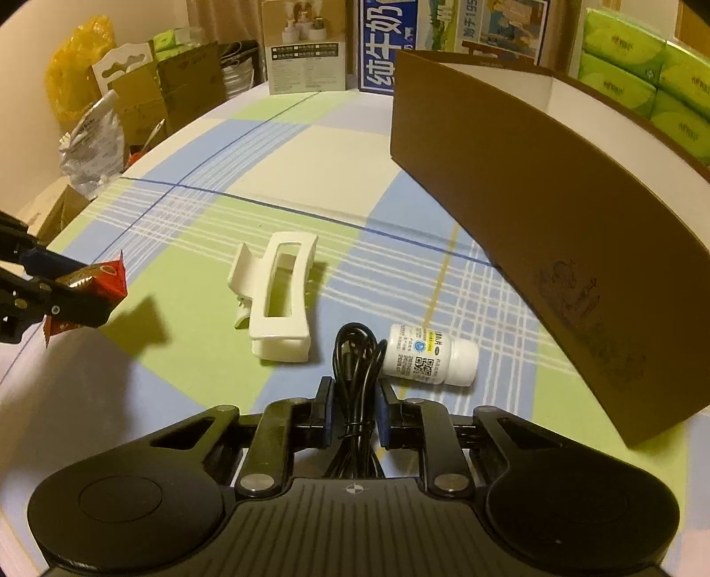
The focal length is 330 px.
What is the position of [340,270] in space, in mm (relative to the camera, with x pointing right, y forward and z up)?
(-9, 231, 25)

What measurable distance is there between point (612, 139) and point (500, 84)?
0.15 metres

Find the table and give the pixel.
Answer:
[310, 155]

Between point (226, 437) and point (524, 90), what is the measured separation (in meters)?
0.45

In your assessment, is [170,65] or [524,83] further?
[170,65]

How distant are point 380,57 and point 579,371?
1.679 feet

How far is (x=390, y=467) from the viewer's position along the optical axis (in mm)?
136

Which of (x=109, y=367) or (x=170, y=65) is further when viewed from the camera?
(x=170, y=65)

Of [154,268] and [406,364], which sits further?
[154,268]

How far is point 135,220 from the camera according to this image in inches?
10.90

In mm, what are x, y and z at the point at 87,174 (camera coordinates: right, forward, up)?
(-853, 743, 424)

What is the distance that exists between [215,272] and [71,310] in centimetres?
11.5

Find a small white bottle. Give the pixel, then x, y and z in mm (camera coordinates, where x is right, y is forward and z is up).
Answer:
[430,355], at (38, 158, -24)

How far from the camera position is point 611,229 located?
0.12 metres

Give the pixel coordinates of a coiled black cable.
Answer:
(355, 355)

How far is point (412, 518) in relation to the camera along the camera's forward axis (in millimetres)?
47

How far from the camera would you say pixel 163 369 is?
17.8 cm

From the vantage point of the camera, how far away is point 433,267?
0.23m

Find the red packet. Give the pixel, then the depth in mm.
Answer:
[113, 277], 154 mm

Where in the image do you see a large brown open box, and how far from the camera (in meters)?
(532,213), 0.178 meters

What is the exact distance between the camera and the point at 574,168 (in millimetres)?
134

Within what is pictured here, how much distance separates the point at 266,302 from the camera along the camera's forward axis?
177 millimetres
